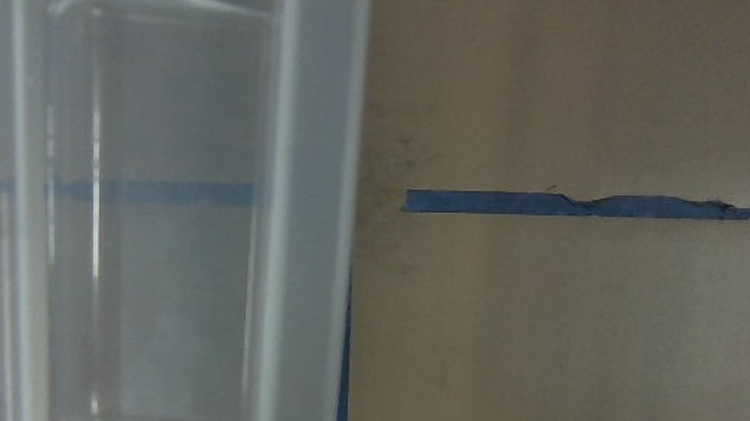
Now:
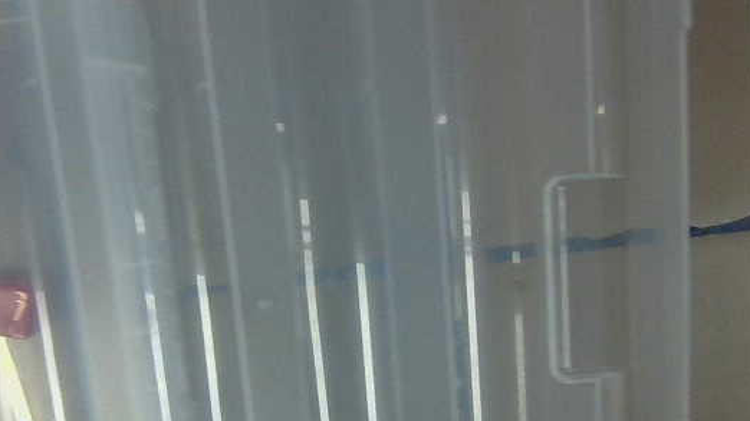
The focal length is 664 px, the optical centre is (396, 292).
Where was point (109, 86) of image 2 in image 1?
out of view
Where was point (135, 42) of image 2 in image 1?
out of view
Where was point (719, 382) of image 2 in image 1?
out of view
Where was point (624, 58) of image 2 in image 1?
out of view
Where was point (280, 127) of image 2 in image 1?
out of view
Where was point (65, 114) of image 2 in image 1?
out of view
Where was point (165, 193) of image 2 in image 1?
out of view
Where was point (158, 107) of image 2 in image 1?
out of view
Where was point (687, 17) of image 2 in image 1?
out of view
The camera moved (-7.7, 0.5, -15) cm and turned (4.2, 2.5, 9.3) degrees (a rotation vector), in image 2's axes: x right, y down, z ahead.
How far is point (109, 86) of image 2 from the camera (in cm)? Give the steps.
Match in image 1: out of view, so can't triangulate
Depth ≈ 41.6 cm
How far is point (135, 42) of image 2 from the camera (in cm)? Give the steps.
Match in image 1: out of view, so can't triangulate
Depth ≈ 41.4 cm
